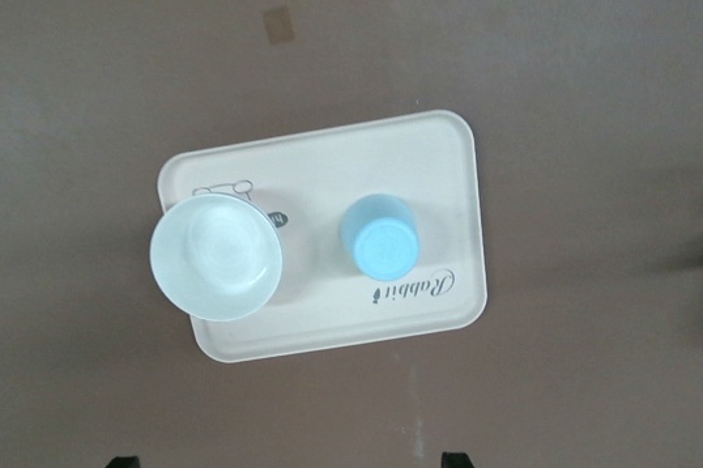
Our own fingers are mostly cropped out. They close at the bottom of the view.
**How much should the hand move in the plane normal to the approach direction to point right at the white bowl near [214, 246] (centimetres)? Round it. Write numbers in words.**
left ten centimetres, up six centimetres

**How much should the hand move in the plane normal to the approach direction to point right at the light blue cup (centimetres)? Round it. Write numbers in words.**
right six centimetres, up seven centimetres

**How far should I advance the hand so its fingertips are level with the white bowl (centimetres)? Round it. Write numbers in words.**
thirty-four centimetres

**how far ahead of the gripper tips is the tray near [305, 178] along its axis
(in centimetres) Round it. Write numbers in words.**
thirty-four centimetres

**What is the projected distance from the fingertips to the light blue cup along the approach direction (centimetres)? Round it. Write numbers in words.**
twenty-seven centimetres

